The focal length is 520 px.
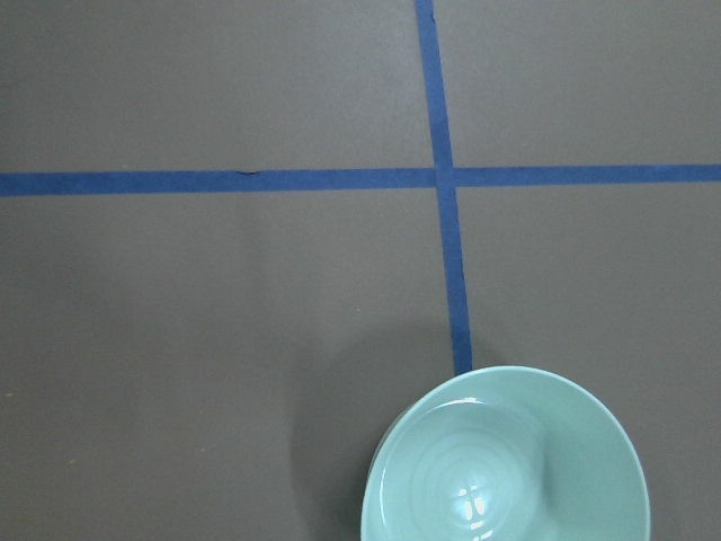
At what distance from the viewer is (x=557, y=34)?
0.968ft

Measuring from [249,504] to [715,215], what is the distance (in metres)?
0.288

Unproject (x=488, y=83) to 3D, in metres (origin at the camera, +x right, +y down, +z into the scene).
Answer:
(0.070, -0.104, 0.287)

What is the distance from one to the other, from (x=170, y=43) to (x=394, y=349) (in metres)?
0.189

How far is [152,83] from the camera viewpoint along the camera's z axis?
25.7 cm

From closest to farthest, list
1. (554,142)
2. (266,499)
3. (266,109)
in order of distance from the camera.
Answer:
(266,499) < (266,109) < (554,142)

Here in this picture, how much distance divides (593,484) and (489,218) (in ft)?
0.452

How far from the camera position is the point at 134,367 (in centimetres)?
23.9

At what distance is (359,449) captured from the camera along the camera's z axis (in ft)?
0.819

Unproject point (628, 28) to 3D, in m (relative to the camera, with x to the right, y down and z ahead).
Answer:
(0.154, -0.141, 0.301)

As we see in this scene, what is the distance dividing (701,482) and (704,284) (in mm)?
106

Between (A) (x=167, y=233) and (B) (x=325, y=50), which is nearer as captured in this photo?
(A) (x=167, y=233)

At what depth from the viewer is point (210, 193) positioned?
0.831ft

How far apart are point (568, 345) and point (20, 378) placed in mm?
265

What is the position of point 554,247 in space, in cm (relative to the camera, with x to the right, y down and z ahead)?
(10.3, -1.3, 27.8)

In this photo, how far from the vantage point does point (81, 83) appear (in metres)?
0.253

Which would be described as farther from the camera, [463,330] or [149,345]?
[463,330]

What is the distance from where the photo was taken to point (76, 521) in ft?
0.753

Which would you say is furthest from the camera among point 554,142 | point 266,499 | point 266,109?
point 554,142

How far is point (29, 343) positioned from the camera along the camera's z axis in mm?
236

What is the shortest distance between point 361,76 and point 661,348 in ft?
0.706

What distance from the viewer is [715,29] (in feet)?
1.001
